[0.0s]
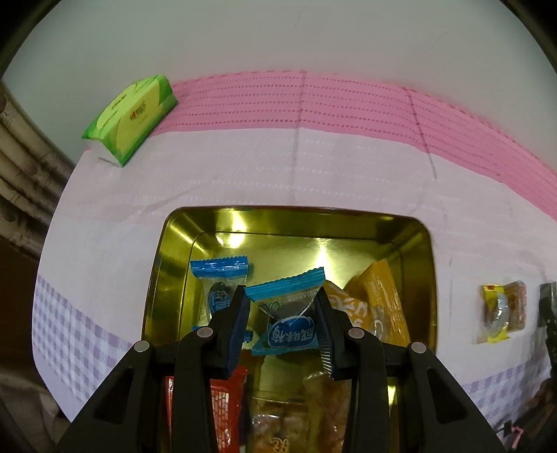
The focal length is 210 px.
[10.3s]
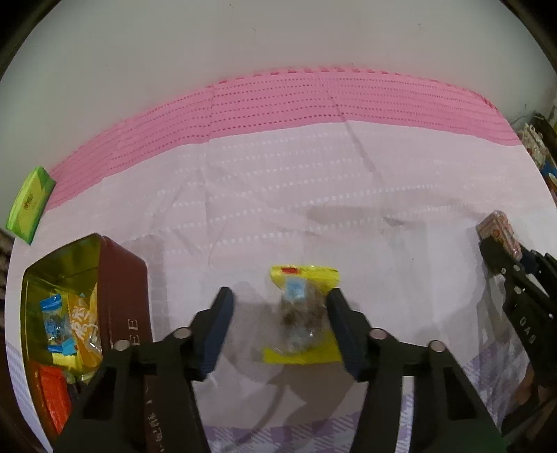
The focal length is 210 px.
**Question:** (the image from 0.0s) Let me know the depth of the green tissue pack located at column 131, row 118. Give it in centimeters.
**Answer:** 19.7

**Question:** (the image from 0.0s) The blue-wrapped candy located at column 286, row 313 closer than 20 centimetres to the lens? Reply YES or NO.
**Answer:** YES.

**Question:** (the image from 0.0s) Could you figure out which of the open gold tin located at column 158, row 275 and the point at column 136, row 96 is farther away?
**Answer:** point at column 136, row 96

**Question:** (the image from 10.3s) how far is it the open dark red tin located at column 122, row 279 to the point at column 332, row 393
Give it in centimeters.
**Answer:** 14.9

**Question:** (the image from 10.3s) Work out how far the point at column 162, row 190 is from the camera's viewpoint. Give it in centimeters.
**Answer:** 17.3

